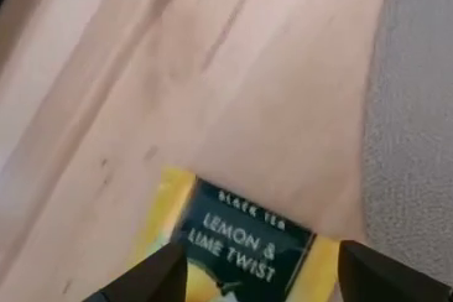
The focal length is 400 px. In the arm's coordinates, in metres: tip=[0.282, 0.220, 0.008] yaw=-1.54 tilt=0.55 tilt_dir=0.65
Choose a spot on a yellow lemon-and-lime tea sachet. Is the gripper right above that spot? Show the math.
Yellow lemon-and-lime tea sachet: pixel (263, 269)
Going straight down, the gripper lands at: (272, 259)
Error right in the picture ≈ -0.003 m
Error up in the picture ≈ -0.003 m
Picture right, in the arm's axes = (cos(yaw), sin(yaw)) = (cos(-1.54), sin(-1.54)) = (0.031, -1.000)
Picture up, in the arm's axes = (-sin(yaw), cos(yaw)) = (1.000, 0.031)
Move = error right × picture right + error up × picture up = -0.003 × (0.031, -1.000) + (-0.003) × (1.000, 0.031) = (-0.003, 0.003) m
Goal = tip + move = (0.282, 0.220) + (-0.003, 0.003) = (0.279, 0.223) m
Distance to move = √((-0.003)² + 0.003²) = 0.004 m
Lined up (within 0.02 m)? 0.004 < 0.02, so yes
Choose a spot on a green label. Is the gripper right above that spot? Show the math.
Green label: pixel (248, 244)
Going straight down, the gripper lands at: (272, 259)
Error right in the picture ≈ -0.007 m
Error up in the picture ≈ 0.004 m
Picture right, in the arm's axes = (cos(yaw), sin(yaw)) = (cos(-1.54), sin(-1.54)) = (0.031, -1.000)
Picture up, in the arm's axes = (-sin(yaw), cos(yaw)) = (1.000, 0.031)
Move = error right × picture right + error up × picture up = -0.007 × (0.031, -1.000) + 0.004 × (1.000, 0.031) = (0.004, 0.007) m
Goal = tip + move = (0.282, 0.220) + (0.004, 0.007) = (0.286, 0.227) m
Distance to move = √(0.004² + 0.007²) = 0.008 m
Lined up (within 0.02 m)? 0.008 < 0.02, so yes
